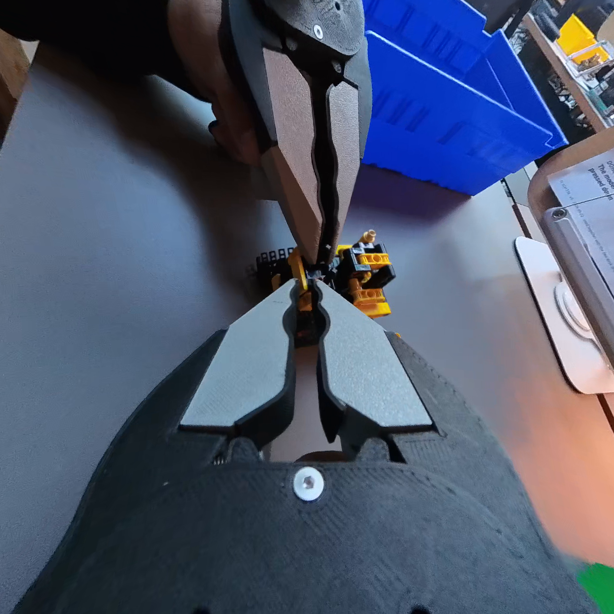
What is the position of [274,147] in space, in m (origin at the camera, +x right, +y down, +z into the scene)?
(-0.016, -0.077, 0.125)

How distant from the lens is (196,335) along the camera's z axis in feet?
0.534

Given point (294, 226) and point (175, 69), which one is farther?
point (175, 69)

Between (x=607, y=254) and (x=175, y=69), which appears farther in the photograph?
(x=607, y=254)

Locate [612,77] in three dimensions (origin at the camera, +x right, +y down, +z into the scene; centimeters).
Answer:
(157.8, -118.6, 133.2)

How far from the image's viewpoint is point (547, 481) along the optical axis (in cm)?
24.1

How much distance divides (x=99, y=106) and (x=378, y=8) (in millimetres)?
347

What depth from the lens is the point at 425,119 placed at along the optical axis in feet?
0.808

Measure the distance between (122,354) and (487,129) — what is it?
1.224 ft

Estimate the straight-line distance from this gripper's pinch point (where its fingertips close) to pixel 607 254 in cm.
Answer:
32.5

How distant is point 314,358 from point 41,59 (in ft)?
0.958

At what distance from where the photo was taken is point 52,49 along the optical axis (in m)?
0.191

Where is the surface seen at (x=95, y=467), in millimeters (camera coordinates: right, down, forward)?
(-102, 77, 124)

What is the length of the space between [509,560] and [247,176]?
254 millimetres

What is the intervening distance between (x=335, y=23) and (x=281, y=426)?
19.4cm

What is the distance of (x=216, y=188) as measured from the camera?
0.207m

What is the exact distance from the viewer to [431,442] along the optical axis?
0.061 meters

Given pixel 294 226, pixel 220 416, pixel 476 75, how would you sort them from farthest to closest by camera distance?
pixel 476 75, pixel 294 226, pixel 220 416

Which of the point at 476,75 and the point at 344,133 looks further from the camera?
the point at 476,75

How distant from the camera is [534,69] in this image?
1552mm

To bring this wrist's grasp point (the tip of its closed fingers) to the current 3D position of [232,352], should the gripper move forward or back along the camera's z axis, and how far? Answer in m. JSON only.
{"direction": "back", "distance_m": 0.067}

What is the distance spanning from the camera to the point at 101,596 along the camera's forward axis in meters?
0.037

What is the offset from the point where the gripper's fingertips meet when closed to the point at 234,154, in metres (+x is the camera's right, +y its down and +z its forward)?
(-0.056, -0.105, 0.047)

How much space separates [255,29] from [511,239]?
421 mm

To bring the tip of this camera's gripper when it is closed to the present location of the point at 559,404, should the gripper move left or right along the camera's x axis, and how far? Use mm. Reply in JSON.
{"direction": "right", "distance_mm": 285}

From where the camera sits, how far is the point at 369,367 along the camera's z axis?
0.266 ft

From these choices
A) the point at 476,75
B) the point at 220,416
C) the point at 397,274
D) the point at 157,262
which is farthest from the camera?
the point at 476,75
